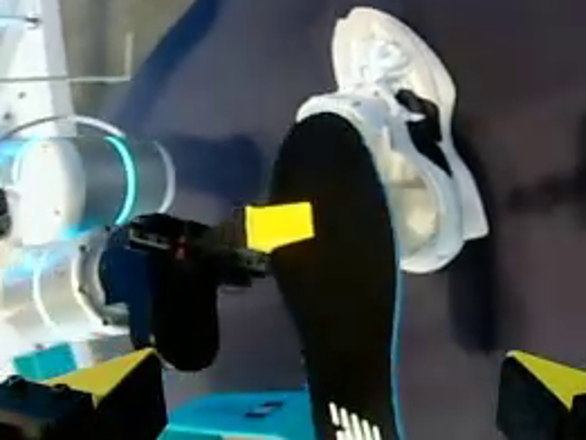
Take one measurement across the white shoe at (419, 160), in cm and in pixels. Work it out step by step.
Actual size ~ 26.6 cm
Edges: (332, 35), (473, 238)
Size in the image = sqrt((473 - 332)**2 + (238 - 35)**2) = 247 px
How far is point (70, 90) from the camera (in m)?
2.712
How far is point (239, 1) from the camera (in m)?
0.671
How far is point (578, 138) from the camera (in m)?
0.419
